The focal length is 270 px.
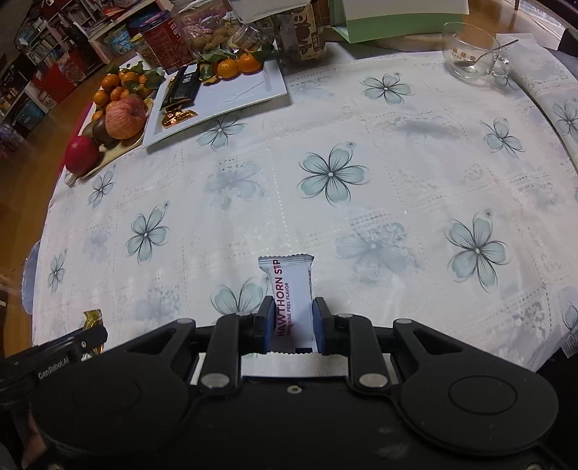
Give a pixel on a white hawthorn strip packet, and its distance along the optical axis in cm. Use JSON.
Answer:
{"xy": [290, 285], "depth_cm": 13.3}

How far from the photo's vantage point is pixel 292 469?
0.03m

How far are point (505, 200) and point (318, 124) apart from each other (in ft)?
0.84

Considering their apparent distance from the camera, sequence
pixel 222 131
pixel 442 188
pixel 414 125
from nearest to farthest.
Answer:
pixel 442 188 < pixel 414 125 < pixel 222 131

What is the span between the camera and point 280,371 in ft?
0.76

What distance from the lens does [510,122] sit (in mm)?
279

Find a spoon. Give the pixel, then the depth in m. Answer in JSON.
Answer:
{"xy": [466, 63], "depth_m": 0.305}

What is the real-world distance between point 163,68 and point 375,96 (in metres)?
0.47

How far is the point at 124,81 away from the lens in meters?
0.41

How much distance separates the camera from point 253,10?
26.6 centimetres

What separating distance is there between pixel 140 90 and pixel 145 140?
0.17 m

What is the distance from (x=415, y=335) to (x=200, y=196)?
12.07 inches

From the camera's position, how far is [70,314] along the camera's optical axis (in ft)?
1.00

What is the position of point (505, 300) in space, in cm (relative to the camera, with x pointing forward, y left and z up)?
(20.7, -21.2, -6.4)

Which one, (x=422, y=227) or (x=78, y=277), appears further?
(x=78, y=277)

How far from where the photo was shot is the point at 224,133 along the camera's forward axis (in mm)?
362

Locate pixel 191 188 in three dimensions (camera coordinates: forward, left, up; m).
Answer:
(0.335, 0.138, 0.064)

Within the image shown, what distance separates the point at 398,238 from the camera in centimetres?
25.7

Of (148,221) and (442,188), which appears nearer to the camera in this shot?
(442,188)
